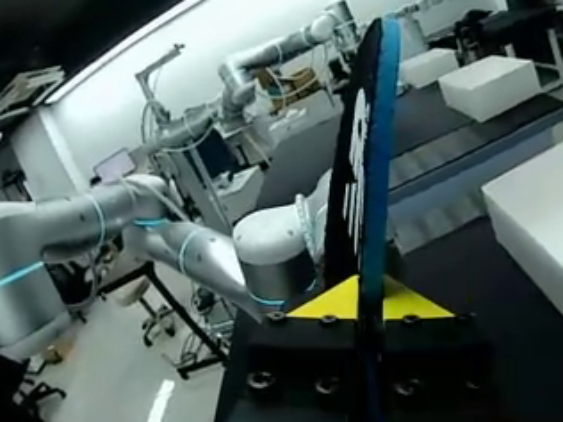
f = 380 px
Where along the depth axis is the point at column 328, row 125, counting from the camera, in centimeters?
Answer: About 229.4 cm.
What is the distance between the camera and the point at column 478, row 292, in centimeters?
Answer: Roughly 61.8 cm.
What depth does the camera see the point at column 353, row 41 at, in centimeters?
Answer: Its depth is about 140.1 cm.
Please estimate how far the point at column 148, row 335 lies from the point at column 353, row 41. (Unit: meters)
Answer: It's about 2.511 m.
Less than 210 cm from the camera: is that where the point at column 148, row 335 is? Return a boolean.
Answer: false
